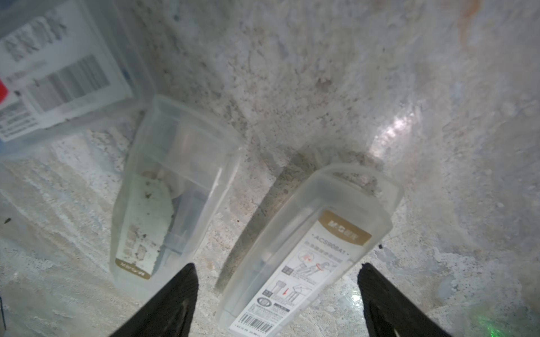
How much should the hand move in the plane at right angles to the fingers to point right at the flat case located at (58, 73)?
1: 8cm to the left, 9cm down
2: 8cm to the left, 9cm up
3: 8cm to the right, 9cm up
4: 8cm to the right, 9cm down
Answer:
2
